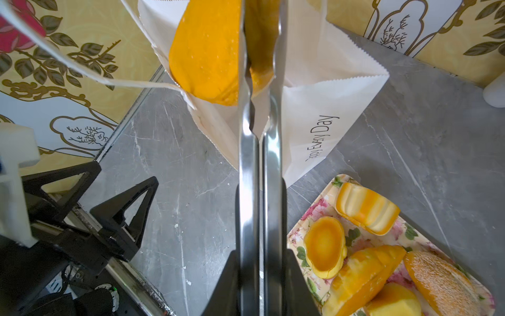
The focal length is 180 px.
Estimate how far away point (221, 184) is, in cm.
40.3
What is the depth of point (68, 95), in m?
0.414
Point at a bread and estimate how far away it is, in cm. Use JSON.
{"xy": [442, 284], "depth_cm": 25.9}
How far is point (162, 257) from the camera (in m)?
0.396
